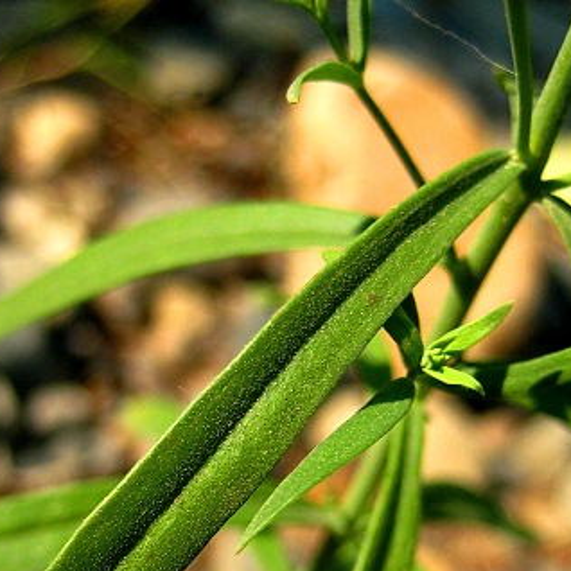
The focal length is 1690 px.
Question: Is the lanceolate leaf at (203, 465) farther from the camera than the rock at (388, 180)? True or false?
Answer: false

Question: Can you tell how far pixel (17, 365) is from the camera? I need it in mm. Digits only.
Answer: 261

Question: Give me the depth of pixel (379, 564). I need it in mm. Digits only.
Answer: 145

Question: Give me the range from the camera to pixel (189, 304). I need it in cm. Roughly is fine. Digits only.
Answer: 28

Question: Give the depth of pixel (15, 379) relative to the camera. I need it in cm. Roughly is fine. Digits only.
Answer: 26

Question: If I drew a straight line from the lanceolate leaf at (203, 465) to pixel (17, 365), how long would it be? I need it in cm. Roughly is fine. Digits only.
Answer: 14

